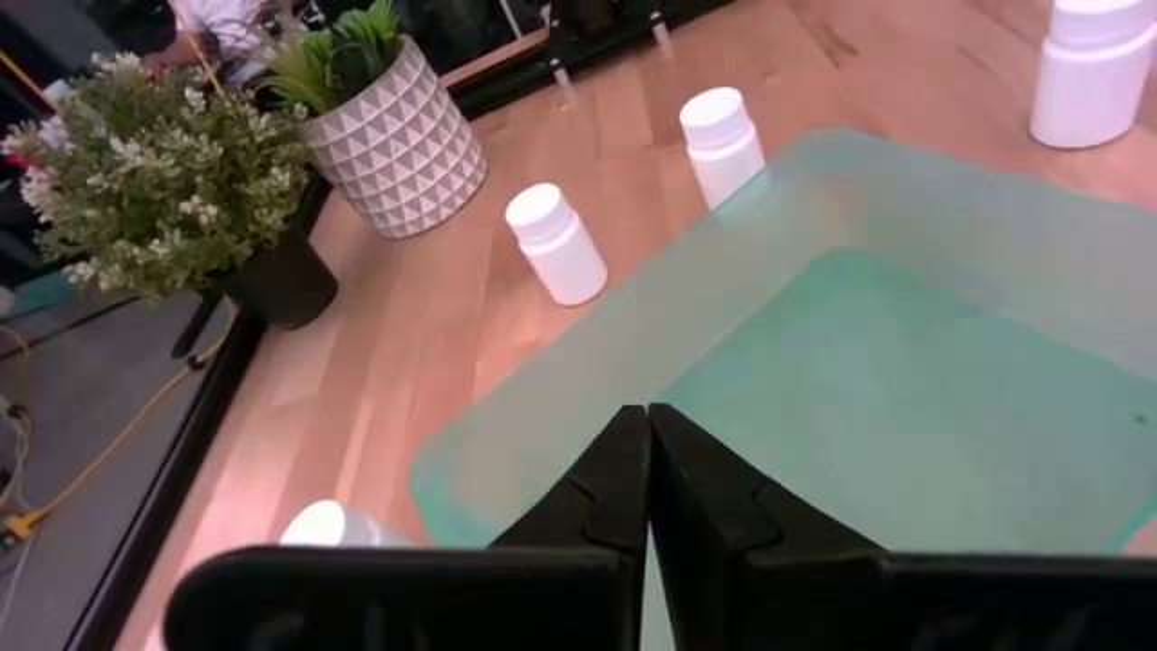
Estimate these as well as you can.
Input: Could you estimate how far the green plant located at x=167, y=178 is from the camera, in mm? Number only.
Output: 364
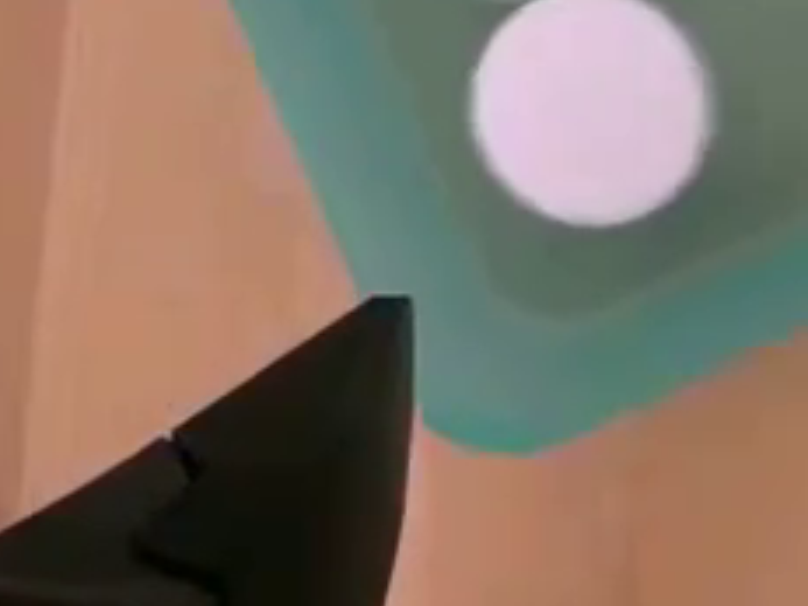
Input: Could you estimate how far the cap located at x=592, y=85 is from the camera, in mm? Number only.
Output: 168
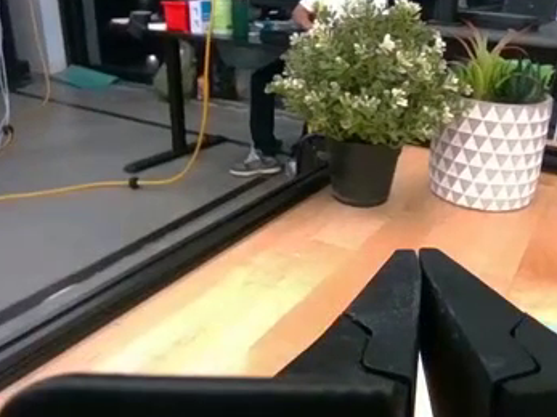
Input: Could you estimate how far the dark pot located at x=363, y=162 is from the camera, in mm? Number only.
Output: 539
